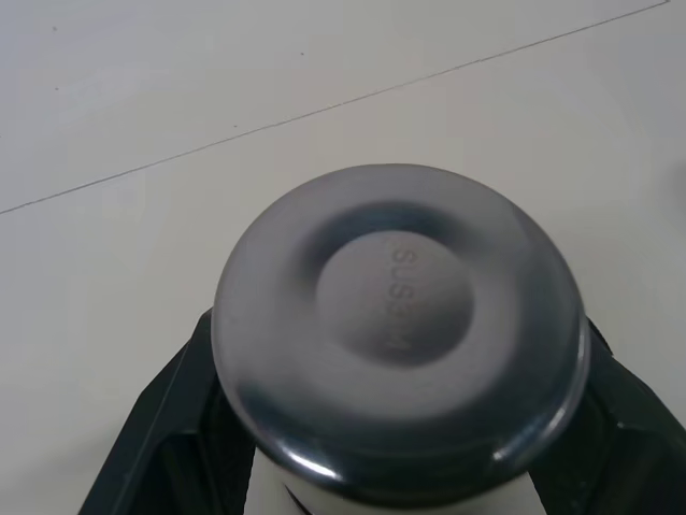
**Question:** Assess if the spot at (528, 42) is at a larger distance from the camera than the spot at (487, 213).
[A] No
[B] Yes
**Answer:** [B] Yes

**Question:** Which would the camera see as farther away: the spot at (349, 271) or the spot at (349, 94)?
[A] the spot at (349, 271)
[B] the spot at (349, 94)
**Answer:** [B] the spot at (349, 94)

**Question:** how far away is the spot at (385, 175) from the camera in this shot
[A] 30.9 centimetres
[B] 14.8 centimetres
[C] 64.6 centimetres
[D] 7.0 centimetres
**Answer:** [D] 7.0 centimetres

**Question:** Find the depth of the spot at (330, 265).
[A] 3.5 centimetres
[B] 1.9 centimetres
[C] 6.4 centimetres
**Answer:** [C] 6.4 centimetres

